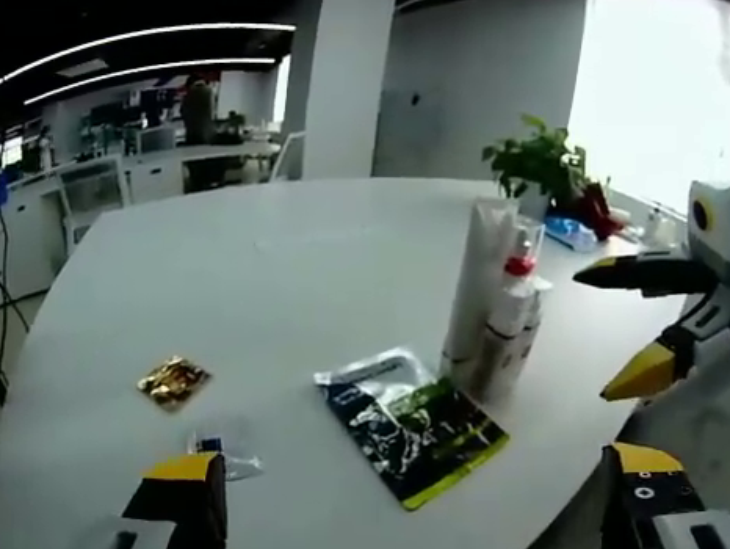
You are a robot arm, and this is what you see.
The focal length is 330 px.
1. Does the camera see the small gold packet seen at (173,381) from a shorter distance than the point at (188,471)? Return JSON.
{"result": false}
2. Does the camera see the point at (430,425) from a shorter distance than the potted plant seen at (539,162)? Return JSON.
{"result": true}
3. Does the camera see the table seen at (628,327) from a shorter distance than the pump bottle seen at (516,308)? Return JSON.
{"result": false}
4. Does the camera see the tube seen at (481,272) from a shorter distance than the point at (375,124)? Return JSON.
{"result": true}
